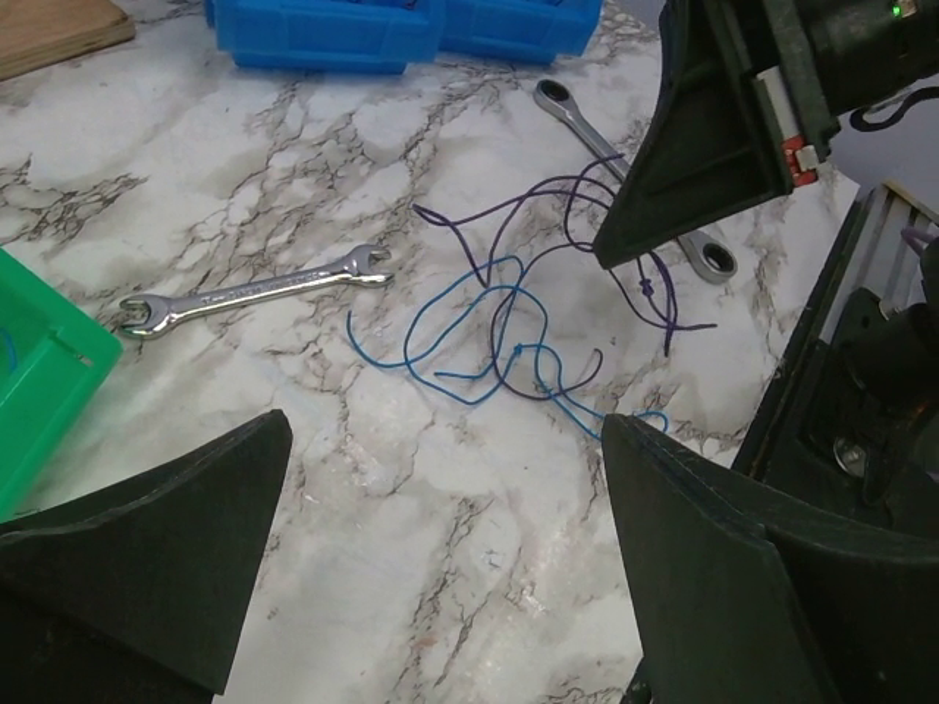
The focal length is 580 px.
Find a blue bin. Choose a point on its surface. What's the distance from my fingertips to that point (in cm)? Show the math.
Where the fingertips would meet: at (448, 431), depth ≈ 14.9 cm
Blue bin: at (317, 35), depth ≈ 38.4 cm
Ahead = object depth − fingertip depth = 38.4 − 14.9 = 23.5 cm
Right of the fingertips ≈ -9.9 cm
Down from the fingertips ≈ -23.6 cm
Total distance = √(ahead² + right² + down²) = √(23.5² + (-9.9)² + (-23.6)²) = 34.7 cm
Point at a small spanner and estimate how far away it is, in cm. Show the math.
Pixel: (165, 311)
Opposite edges: (145, 316), (370, 266)
Apparent size = √((370 − 145)² + (316 − 266)²) = 230 px
Actual size ≈ 12.2 cm
Distance from the camera = focal length × actual size / apparent size = 580 × 12.2 / 230 = 30.8 cm
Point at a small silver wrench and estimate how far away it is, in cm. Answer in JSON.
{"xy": [712, 260], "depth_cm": 46.2}
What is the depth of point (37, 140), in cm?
32.0
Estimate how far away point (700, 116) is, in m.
0.248
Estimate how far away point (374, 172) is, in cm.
39.1
